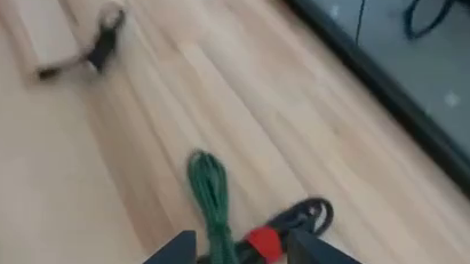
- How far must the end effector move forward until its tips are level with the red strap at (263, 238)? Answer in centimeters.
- ~13.6 cm
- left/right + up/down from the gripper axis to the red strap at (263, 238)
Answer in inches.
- 1.0 in to the right, 2.9 in down
